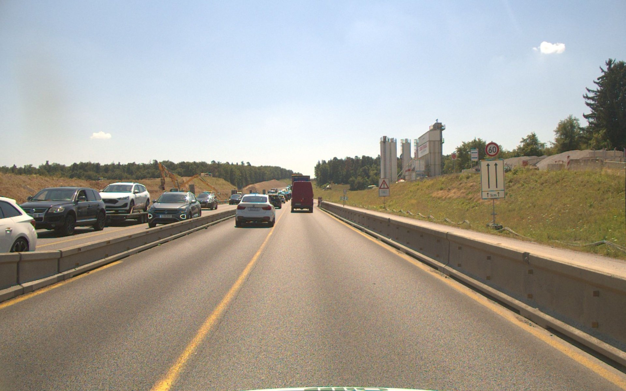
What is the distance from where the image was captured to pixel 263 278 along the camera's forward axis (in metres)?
9.55

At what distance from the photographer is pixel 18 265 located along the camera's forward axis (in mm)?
7689

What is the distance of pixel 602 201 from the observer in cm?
2657

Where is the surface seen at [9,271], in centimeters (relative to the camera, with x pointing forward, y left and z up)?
(751, 440, -108)

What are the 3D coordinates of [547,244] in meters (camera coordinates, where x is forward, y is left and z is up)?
(18.98, -8.26, -1.79)

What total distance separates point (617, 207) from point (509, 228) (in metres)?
4.89

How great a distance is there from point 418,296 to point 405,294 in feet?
0.83

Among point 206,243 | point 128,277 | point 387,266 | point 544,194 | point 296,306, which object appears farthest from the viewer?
point 544,194

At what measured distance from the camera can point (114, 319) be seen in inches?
247

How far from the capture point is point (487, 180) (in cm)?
2806

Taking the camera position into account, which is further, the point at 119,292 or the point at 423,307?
the point at 119,292

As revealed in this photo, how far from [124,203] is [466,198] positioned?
28.6 meters

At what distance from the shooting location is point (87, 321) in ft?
20.9

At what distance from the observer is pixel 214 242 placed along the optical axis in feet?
54.5

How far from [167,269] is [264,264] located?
2.10 metres

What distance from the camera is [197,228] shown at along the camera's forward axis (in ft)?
70.7

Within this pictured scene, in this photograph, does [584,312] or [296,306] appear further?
[296,306]

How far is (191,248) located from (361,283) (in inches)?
279

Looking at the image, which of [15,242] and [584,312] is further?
[15,242]

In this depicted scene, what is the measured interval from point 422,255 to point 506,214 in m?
21.5

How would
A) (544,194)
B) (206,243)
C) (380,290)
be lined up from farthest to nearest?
(544,194), (206,243), (380,290)

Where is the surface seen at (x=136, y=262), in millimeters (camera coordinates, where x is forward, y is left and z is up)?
(11634, 4006, -1478)

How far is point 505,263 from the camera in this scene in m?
7.72
